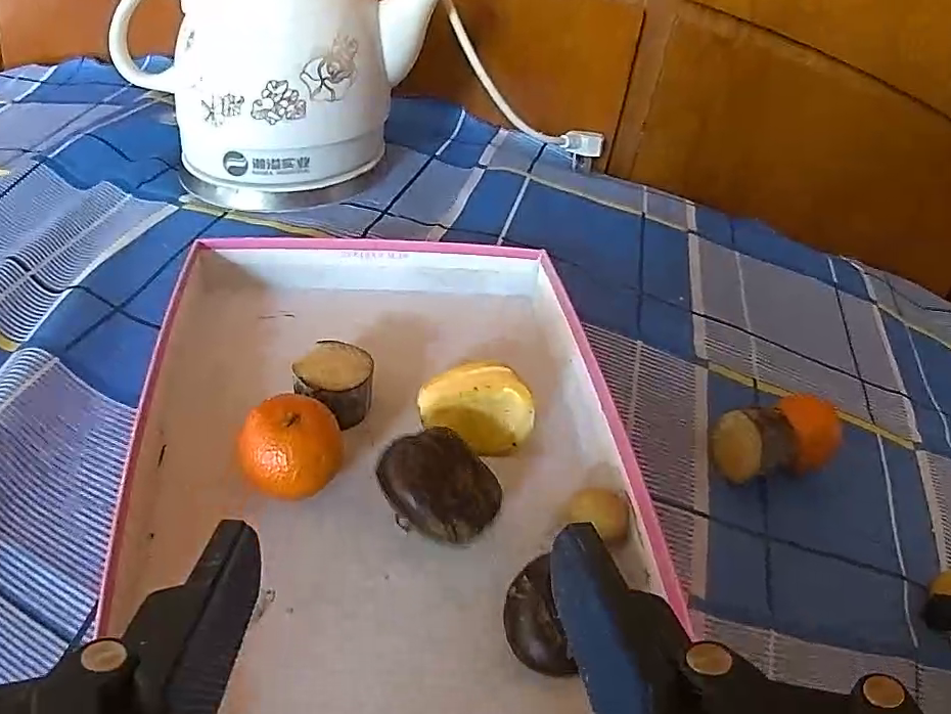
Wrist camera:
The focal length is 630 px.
- The white ceramic electric kettle won't move. To reach it, does the dark fruit at (439,487) go up or down in the image? Return JSON.
- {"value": "up"}
- versus the white ceramic electric kettle, is the dark fruit at (439,487) farther or closer in camera depth? Return JSON.
- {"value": "closer"}
- Someone wants to drag the white ceramic electric kettle to the dark fruit at (439,487). Do they drag it right or left in the picture? Return JSON.
- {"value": "right"}
- Is the dark fruit at (439,487) too wide for the jaws at an opening of 2.2 centimeters? Return JSON.
- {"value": true}
